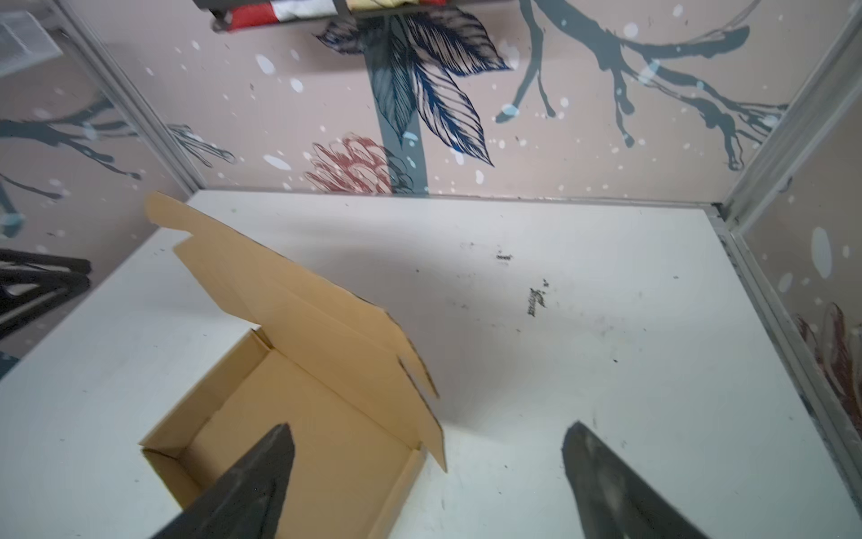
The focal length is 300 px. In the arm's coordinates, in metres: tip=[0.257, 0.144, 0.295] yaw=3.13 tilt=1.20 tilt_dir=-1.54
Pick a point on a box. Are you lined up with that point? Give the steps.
Box: at (303, 327)
Going straight down, the gripper lands at: (457, 519)
Gap right in the image ~ -0.144 m
Gap up in the image ~ 0.138 m
Image right, in the arm's axes = (cos(yaw), sin(yaw)) = (cos(3.13), sin(3.13)) = (-1.000, 0.012)
Image up, in the arm's axes = (-sin(yaw), cos(yaw)) = (-0.012, -1.000)
Move = gap right * image right + gap up * image up = -0.144 * (-1.000, 0.012) + 0.138 * (-0.012, -1.000) = (0.142, -0.140) m
Target = tip + move = (0.257, 0.144) + (0.142, -0.140) = (0.399, 0.004) m
Length of the move = sqrt(0.142**2 + (-0.140)**2) = 0.199 m
Lined up (within 0.02 m)? 0.199 >= 0.02, so no
